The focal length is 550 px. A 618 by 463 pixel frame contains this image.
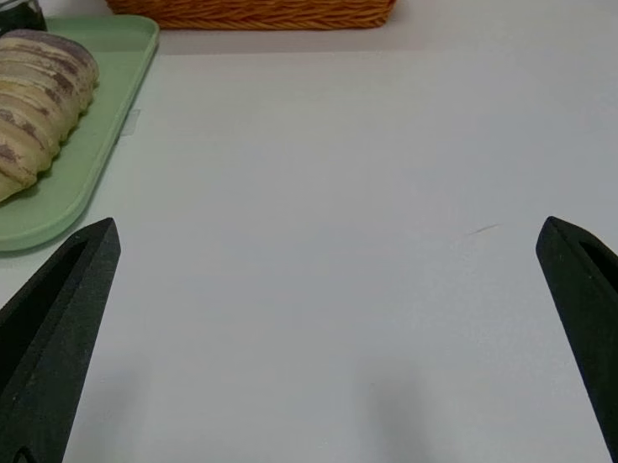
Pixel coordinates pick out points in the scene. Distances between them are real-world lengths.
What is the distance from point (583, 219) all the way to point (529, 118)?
0.10 meters

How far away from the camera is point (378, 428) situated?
196mm

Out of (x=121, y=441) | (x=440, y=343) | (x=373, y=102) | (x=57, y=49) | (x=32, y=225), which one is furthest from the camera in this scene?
(x=373, y=102)

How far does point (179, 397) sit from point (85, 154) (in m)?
0.18

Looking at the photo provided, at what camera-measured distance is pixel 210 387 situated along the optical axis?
20.6 centimetres

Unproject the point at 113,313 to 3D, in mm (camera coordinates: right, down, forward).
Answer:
(-86, 36, 233)

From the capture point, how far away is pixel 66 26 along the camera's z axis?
445 mm

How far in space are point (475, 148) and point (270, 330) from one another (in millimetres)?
179

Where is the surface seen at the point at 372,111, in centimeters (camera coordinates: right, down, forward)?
(4.1, -7.8, 36.2)

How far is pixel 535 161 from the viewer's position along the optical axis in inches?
12.69

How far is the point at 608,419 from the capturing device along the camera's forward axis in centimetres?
9.1

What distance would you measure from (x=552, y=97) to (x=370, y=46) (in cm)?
14.0

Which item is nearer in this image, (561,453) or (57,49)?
(561,453)

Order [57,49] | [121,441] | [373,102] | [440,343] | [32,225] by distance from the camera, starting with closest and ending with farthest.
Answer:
[121,441], [440,343], [32,225], [57,49], [373,102]

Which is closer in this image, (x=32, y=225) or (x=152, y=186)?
(x=32, y=225)

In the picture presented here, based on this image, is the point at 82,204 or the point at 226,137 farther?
the point at 226,137

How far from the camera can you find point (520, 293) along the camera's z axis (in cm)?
24.6

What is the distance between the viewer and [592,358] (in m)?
0.10

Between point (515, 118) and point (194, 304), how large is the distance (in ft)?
0.79

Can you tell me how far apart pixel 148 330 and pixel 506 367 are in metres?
0.15

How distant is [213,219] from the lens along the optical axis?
281 millimetres

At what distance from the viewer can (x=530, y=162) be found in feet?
1.05

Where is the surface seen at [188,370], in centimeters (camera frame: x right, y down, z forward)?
(-4.8, 5.5, 21.2)
